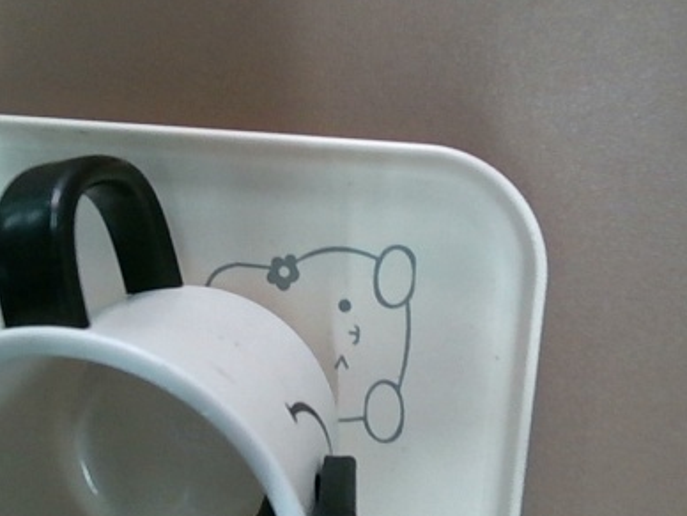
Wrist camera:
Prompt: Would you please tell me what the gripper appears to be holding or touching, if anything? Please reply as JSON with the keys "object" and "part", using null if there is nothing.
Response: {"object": "white cup", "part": "rim"}

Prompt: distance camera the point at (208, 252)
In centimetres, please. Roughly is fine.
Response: 21 cm.

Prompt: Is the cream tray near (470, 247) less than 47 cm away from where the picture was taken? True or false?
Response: True.

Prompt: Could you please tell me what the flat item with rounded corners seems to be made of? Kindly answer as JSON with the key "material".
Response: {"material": "plastic"}

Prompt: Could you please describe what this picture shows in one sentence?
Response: A white cup with a black handle is on a cream tray decorated with a simple grey cartoon animal face, which rests on a plain brownish surface.

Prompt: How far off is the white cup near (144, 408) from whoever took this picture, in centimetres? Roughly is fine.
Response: 21 cm.

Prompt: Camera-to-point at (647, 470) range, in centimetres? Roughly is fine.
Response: 20 cm.

